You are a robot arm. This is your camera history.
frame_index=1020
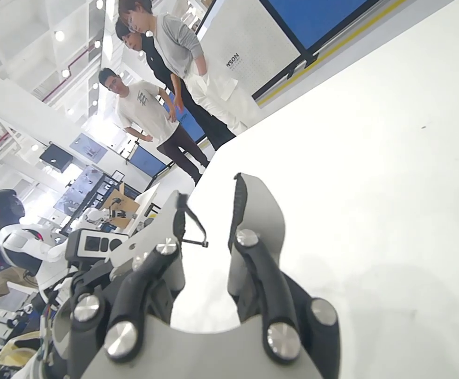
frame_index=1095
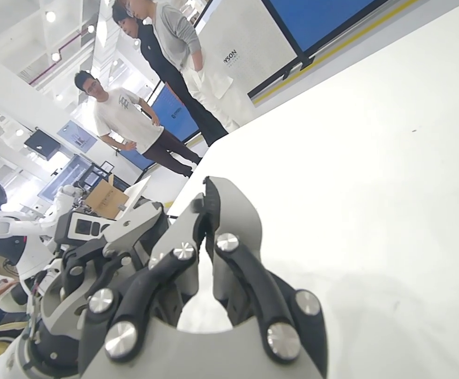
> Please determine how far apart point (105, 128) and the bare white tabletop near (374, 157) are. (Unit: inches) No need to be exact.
87
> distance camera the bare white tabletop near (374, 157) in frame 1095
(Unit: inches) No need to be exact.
10
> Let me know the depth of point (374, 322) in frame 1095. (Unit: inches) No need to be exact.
6
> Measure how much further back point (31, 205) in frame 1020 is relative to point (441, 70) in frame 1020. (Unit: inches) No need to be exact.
149
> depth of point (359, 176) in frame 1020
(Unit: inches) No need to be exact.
10
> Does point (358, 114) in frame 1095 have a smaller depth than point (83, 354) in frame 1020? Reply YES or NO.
NO
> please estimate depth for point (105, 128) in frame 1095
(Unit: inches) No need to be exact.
76
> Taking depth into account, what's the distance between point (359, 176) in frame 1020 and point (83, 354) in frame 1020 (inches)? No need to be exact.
11
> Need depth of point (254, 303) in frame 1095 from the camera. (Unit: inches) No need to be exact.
3
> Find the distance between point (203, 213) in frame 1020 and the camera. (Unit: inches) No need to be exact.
21
